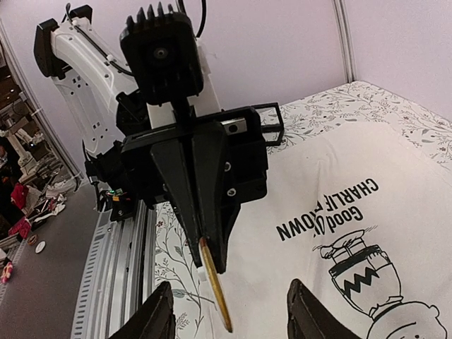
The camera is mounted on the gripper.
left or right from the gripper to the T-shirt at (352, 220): right
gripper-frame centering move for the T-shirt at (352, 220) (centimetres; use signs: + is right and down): (18.4, 11.5)
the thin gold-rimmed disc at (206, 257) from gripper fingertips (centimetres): 1.9
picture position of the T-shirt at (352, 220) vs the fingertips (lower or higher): higher
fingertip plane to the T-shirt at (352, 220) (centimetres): 19.2
